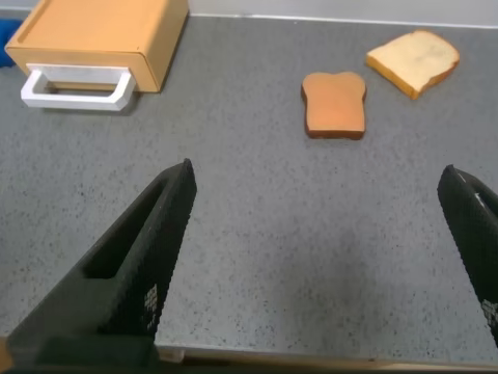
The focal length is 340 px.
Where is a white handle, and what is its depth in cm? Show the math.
Location: (46, 73)
Edge pixels: (24, 85), (133, 89)
Span in the image = √((133 - 24)² + (89 - 85)²) = 109 px
Physical span ≈ 15.3 cm
Depth = focal length × physical span / span in the image = 340 × 15.3 / 109 = 47.7 cm
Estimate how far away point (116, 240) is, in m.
0.086
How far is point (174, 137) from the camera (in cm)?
48.0
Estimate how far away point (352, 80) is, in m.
0.505
